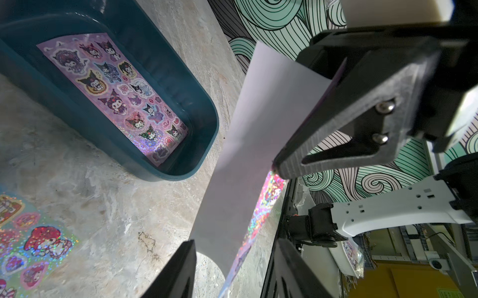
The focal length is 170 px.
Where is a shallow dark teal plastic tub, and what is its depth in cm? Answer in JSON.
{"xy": [62, 14], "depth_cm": 20.6}
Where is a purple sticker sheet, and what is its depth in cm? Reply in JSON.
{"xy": [88, 58], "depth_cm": 21.9}
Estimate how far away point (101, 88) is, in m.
0.221
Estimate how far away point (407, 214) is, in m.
0.303
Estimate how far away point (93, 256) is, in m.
0.174
